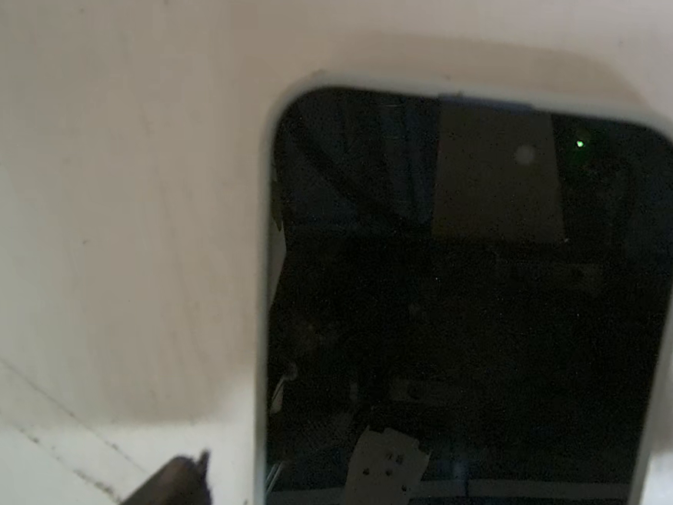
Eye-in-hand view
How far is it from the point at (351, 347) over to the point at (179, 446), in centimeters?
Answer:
5.1 cm.
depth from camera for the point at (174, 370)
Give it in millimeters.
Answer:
125 mm.
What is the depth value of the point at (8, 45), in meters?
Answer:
0.112 m.
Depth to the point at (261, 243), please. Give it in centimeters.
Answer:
10.9 cm.
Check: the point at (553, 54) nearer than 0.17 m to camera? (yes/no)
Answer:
Yes.
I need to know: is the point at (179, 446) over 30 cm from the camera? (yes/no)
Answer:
No.
